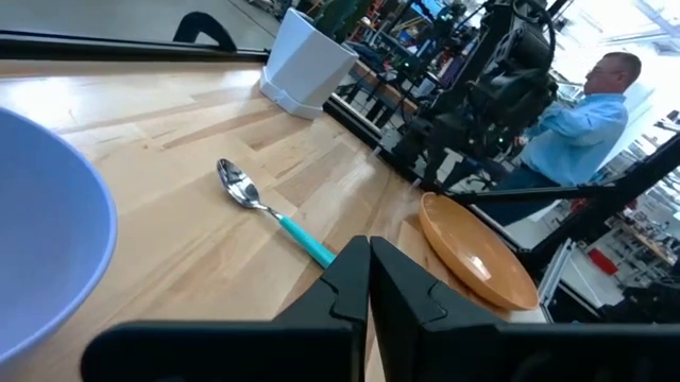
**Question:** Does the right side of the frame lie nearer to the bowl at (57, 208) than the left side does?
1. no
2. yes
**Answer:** 1. no

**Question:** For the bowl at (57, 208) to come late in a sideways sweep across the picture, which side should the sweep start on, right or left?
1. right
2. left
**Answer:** 1. right

